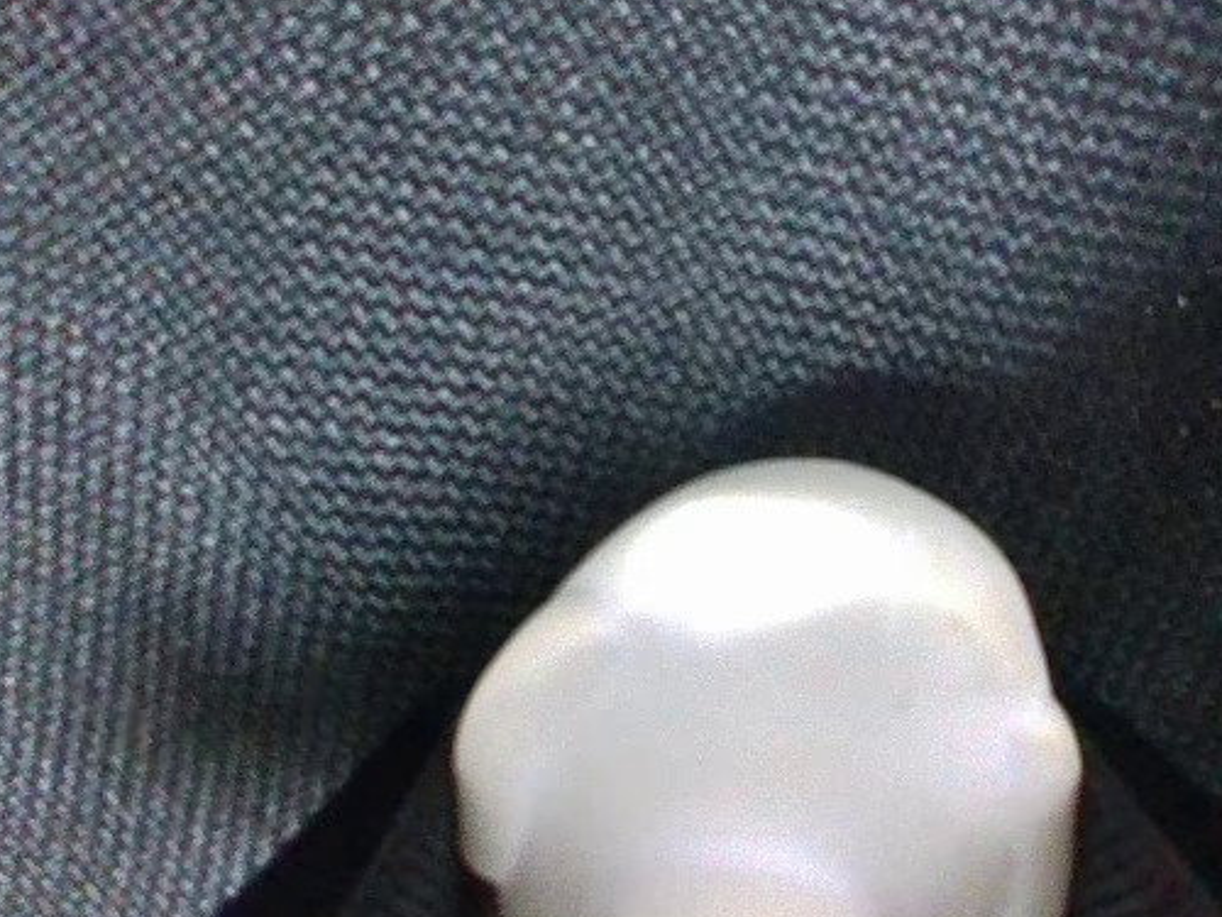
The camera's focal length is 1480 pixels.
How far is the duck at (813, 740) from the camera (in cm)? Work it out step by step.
Real size ≈ 4.2 cm
Edges: (455, 740), (1076, 740)
Size in the image = 1076 - 455 = 621 px
Depth = focal length · real size / size in the image = 1480 · 4.2 / 621 = 10.0 cm
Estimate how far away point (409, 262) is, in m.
0.118
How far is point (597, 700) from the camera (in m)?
0.099
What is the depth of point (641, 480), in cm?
12.2
